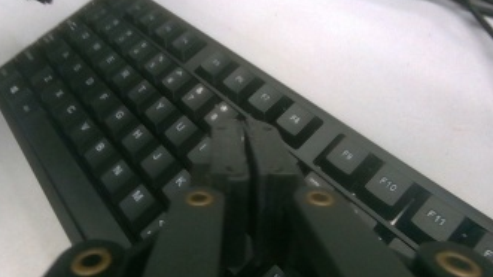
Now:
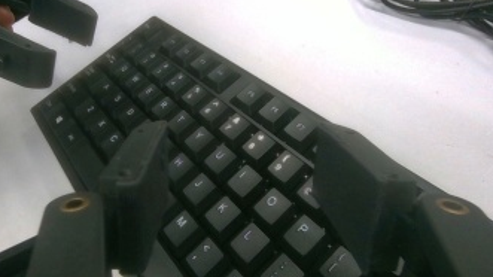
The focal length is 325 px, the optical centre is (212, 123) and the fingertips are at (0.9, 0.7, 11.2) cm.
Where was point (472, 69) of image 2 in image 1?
[444, 40]
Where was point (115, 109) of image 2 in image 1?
[74, 78]
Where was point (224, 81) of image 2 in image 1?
[189, 49]
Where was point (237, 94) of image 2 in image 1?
[202, 63]
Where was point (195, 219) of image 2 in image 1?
[153, 194]
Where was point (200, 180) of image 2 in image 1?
[159, 153]
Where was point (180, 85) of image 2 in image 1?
[144, 54]
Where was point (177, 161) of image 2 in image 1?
[137, 133]
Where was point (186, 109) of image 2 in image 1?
[149, 79]
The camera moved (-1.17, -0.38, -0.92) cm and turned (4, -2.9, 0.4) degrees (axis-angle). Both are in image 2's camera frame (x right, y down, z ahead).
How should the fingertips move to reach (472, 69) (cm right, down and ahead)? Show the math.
Same point in image 1: (444, 40)
Lens distortion: small
With the camera's turn undone = (444, 40) rotated by (-4, 2.9, -0.4) degrees = (465, 59)
Disparity in y = 59 − 69 = -10 px
Pixels from centre = 59 − 123 = -64 px
Depth = (focal length × move down − pixels from centre × move ahead) ÷ disparity = (325 × (-0.38) − (-64) × (-0.92)) ÷ (-10) = (-123.5 − 58.88) ÷ (-10) = -182.38 ÷ (-10) = 18.2 cm
Right of the camera ≈ 14.7 cm
Down from the camera ≈ -3.1 cm
Offset = (right, down, depth) − fingertips = (14.7, -3.1, 18.2) − (0.9, 0.7, 11.2) = (13.8, -3.8, 7.0) cm
Would closing now pinch that exact spot? no
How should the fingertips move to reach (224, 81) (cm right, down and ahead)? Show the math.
Same point in image 1: (189, 49)
Lens distortion: small
With the camera's turn undone = (189, 49) rotated by (-4, 2.9, -0.4) degrees = (205, 73)
Disparity in x = 205 − 224 = -19 px
Pixels from centre = 205 − 212 = -7 px
Depth = (focal length × move right − pixels from centre × move ahead) ÷ disparity = (325 × (-1.17) − (-7) × (-0.92)) ÷ (-19) = (-380.25 − 6.44) ÷ (-19) = -386.69 ÷ (-19) = 20.4 cm
Right of the camera = (x − centre x) × depth ÷ focal length = (224 − 212) × 20.4 ÷ 325 = 0.8 cm
Down from the camera = (y − centre y) × depth ÷ focal length = (81 − 123) × 20.4 ÷ 325 = -2.6 cm
Offset = (right, down, depth) − fingertips = (0.8, -2.6, 20.4) − (0.9, 0.7, 11.2) = (-0.1, -3.3, 9.2) cm
Would closing now pinch that exact spot? no
